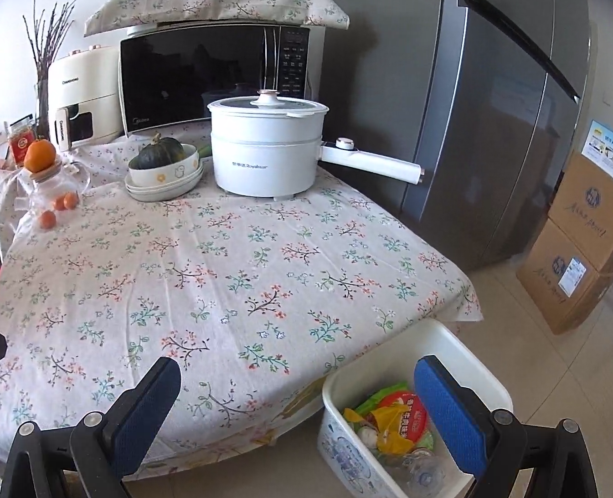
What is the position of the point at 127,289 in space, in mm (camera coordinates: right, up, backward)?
(-242, -49, -321)

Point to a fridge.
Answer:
[502, 118]

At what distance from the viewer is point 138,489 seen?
308 mm

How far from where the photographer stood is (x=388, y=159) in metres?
0.512

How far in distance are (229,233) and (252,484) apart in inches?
18.03

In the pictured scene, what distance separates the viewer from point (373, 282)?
375mm

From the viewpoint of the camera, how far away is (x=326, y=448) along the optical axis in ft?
1.255

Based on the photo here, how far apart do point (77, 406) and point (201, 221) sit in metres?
0.352

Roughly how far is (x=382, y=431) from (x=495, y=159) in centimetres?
68.2

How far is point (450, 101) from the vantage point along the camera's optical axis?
0.444 metres

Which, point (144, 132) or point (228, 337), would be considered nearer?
point (228, 337)

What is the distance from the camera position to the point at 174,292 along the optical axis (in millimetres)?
329

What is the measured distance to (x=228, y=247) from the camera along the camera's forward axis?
410mm

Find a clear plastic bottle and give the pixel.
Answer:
(424, 473)

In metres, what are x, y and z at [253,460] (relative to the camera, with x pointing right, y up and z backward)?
(-0.098, -0.391, -0.407)

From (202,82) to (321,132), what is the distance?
31.8 cm

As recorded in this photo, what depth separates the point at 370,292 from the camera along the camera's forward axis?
1.175 feet

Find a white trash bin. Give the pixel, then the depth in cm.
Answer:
(442, 346), 37.9 cm

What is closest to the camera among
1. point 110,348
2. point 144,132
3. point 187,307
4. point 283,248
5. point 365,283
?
point 110,348

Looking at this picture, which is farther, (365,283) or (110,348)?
(365,283)
